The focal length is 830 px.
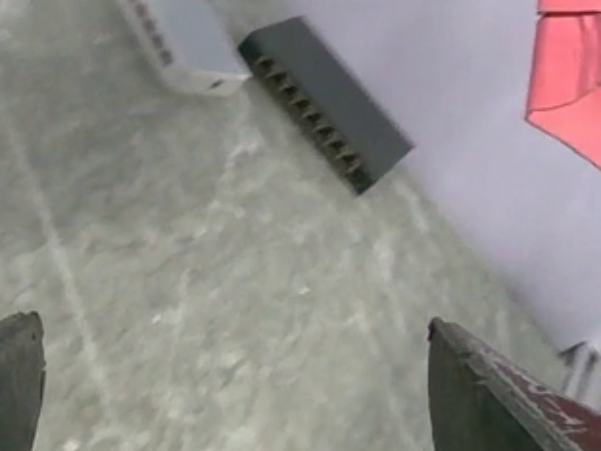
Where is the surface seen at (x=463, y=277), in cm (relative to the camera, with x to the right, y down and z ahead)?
(14.2, 4.6, 73.3)

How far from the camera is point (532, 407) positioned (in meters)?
0.10

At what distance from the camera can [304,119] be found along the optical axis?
0.68m

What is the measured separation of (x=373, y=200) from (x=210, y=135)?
0.17m

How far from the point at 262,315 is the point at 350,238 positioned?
146mm

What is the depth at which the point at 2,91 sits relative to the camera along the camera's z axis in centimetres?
47.6

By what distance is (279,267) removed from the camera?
560mm

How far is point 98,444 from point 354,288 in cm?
26.3

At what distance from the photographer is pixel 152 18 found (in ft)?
1.95

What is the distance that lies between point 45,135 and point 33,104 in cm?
2.3

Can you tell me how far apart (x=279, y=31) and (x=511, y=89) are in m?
0.22

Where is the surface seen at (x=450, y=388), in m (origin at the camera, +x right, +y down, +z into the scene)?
(0.023, 0.026, 0.131)

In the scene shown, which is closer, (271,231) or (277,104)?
(271,231)

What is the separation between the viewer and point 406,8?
791 millimetres

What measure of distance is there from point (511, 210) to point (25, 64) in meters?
0.49

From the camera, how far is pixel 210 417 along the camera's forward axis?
44.0 centimetres

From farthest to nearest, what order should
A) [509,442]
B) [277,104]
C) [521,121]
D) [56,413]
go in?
[521,121] > [277,104] > [56,413] > [509,442]

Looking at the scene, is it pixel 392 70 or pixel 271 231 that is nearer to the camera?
pixel 271 231

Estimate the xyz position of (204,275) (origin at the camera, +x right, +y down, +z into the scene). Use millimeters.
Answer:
(-59, 30, 502)

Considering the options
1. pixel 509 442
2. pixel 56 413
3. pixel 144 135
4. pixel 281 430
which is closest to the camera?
pixel 509 442

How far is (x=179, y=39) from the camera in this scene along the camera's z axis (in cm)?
59.9

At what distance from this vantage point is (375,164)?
0.69m

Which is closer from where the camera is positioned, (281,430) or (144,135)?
(281,430)
